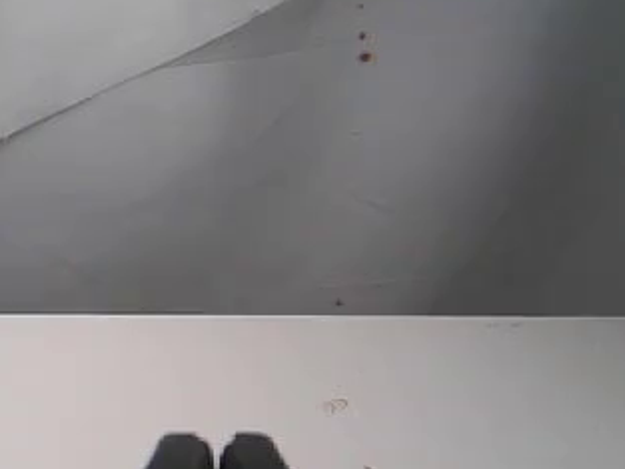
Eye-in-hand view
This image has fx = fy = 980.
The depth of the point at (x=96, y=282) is 39.4 inches.
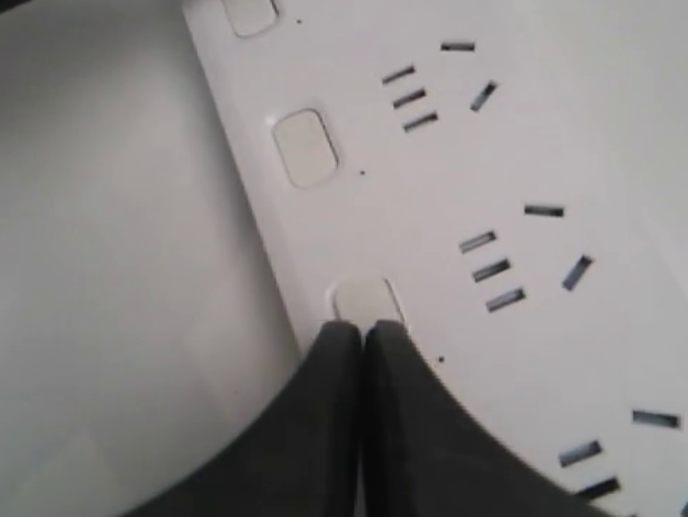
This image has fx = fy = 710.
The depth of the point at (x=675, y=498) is 4.8 inches.
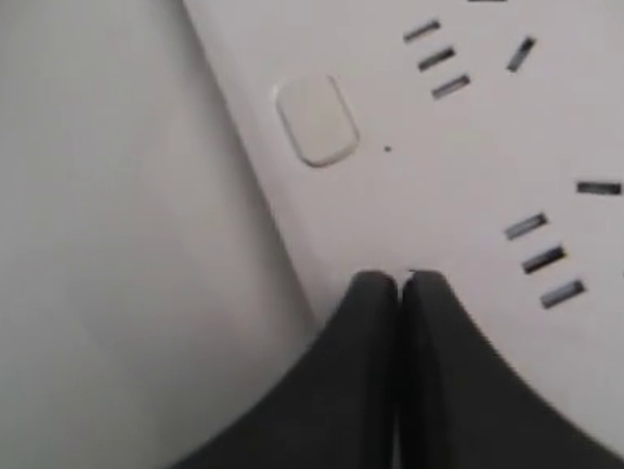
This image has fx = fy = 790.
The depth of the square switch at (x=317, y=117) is 6.0 inches.
